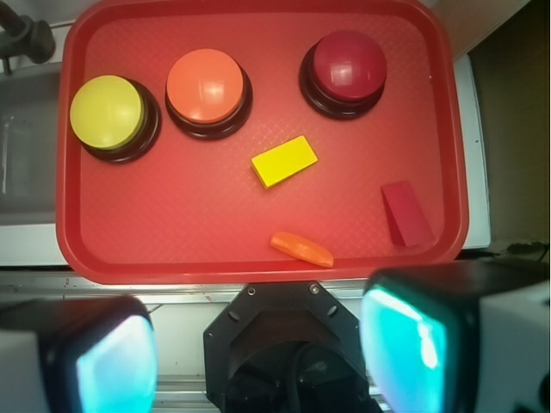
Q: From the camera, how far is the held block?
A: held block not visible
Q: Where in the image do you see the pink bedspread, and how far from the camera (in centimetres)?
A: not in the image
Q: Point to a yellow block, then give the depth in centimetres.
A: column 284, row 160, 27.2 cm
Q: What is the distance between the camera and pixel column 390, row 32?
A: approx. 30.0 cm
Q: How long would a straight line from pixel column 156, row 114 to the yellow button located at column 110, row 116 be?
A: approx. 4.3 cm
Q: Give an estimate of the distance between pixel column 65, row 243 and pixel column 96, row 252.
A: approx. 2.9 cm
